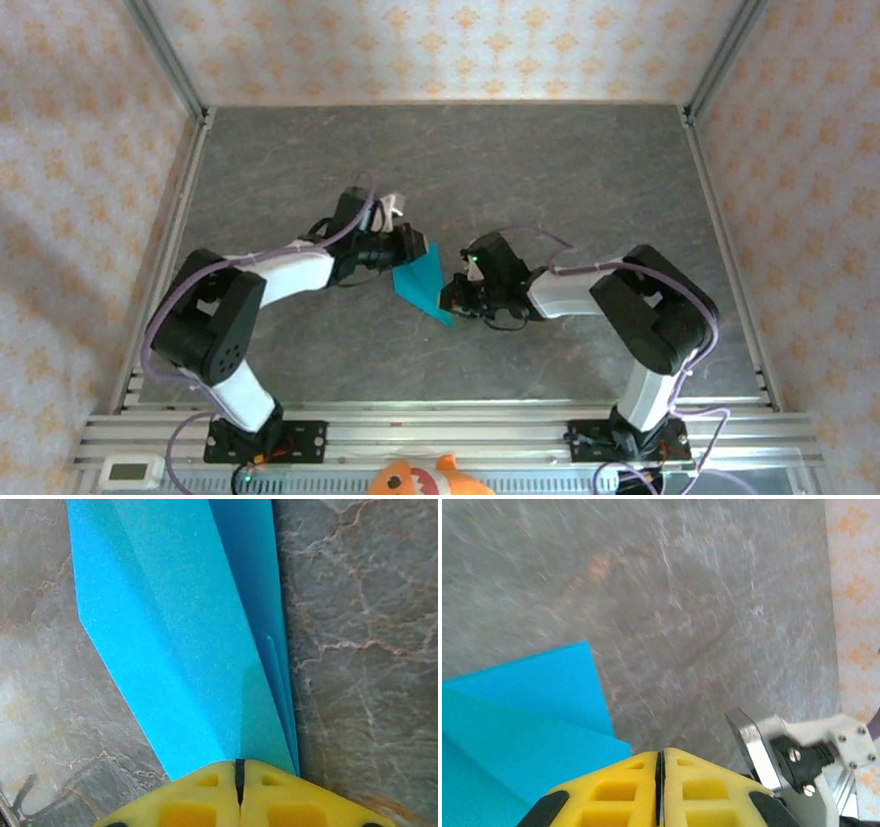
depth of pixel 192,546
around 3.2 inches
What's the camera depth reading for the paper at 172,583?
around 3.5 inches
How far off is the paper at 172,583 from pixel 324,541?
around 1.5 inches
